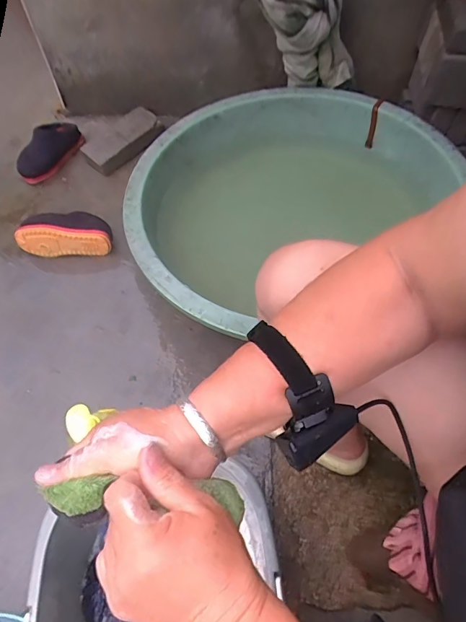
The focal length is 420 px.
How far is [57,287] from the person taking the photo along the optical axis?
1007mm

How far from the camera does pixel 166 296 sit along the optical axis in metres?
0.750

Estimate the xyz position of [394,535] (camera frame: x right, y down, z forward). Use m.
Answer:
(0.194, 0.270, 0.502)

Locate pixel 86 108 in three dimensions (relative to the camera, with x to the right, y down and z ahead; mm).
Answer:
(-424, -585, 1207)

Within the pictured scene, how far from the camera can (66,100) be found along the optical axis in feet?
3.915

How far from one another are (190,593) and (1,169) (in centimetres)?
125.0

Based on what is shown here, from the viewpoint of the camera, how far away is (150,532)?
25.2 cm

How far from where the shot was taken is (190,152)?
3.215 ft

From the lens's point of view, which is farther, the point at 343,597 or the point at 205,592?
the point at 343,597

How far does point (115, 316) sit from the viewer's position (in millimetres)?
938

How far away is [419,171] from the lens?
977 millimetres

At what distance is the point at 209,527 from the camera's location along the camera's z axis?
26.4 cm

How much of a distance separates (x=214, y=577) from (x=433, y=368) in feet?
0.828

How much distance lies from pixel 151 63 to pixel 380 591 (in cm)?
125.5

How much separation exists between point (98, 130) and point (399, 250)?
3.638ft

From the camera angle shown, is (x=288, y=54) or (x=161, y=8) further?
(x=161, y=8)

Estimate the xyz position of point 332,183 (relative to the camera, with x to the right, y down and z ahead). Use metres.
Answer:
(0.279, -0.355, 1.164)

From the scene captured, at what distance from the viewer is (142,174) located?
898mm

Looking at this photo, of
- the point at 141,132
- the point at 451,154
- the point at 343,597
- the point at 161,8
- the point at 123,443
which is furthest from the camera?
the point at 141,132

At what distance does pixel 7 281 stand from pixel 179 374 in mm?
505

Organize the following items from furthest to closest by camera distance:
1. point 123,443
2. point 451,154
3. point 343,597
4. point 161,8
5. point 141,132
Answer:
point 141,132, point 161,8, point 451,154, point 343,597, point 123,443

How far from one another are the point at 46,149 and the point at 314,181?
2.413ft

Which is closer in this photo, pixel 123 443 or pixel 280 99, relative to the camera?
pixel 123 443
